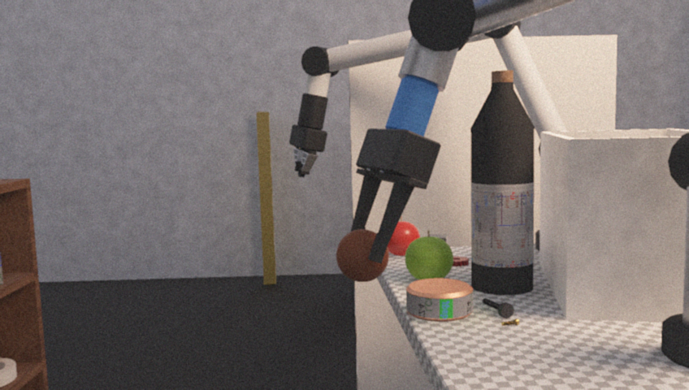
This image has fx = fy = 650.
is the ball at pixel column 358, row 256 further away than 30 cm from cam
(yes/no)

Yes.

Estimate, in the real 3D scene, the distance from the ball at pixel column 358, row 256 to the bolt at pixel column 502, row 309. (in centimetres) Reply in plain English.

The vector from the ball at pixel column 358, row 256 to the bolt at pixel column 502, row 309 has a length of 23.5 cm.

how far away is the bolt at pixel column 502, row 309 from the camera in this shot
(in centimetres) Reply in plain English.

In camera coordinates, the bolt at pixel column 502, row 309 has a depth of 79.9 cm.

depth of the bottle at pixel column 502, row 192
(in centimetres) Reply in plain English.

The distance from the camera to the bottle at pixel column 502, row 192 is 88.9 cm.

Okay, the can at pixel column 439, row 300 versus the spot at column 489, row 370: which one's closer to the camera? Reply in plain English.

In the comparison between the can at pixel column 439, row 300 and the spot at column 489, row 370, the closer to the camera is the spot at column 489, row 370.

